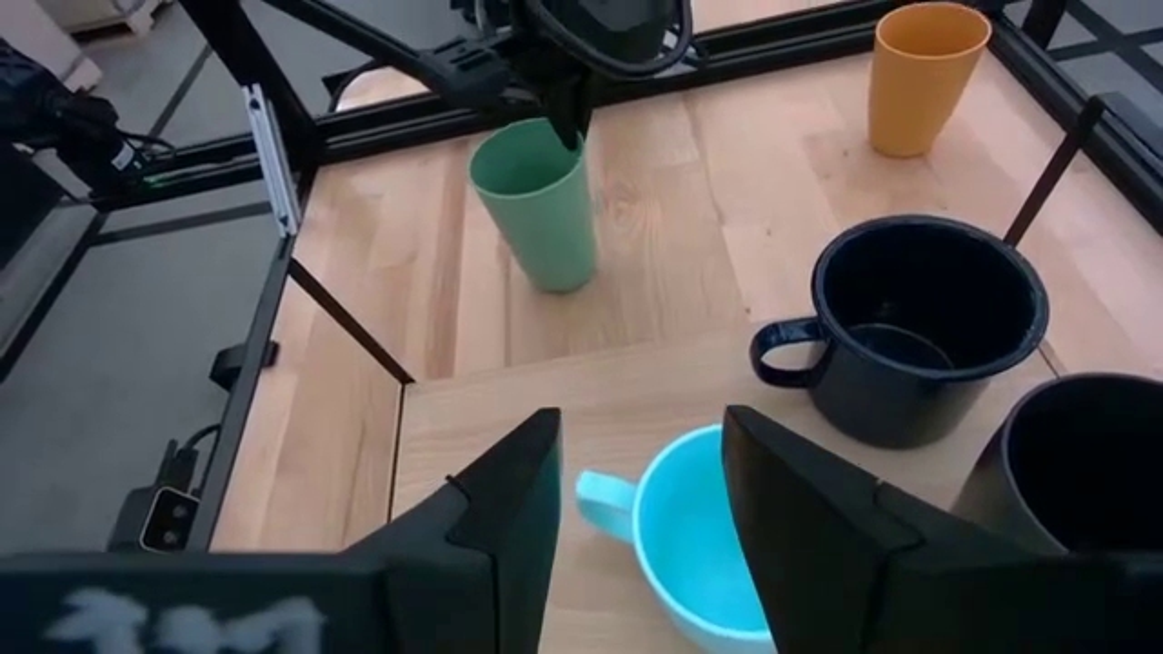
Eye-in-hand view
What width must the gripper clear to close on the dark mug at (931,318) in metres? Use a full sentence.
To grasp the dark mug at (931,318), the gripper must open about 0.094 m.

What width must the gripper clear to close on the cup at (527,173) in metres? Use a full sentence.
To grasp the cup at (527,173), the gripper must open about 0.073 m.

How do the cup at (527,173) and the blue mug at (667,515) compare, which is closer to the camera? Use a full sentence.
Between the cup at (527,173) and the blue mug at (667,515), the one that comes first in depth is the blue mug.

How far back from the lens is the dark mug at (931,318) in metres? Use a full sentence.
Measured from the camera, the dark mug at (931,318) is 0.344 m away.

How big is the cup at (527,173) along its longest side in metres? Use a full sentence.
The longest measurement of the cup at (527,173) is around 0.134 m.

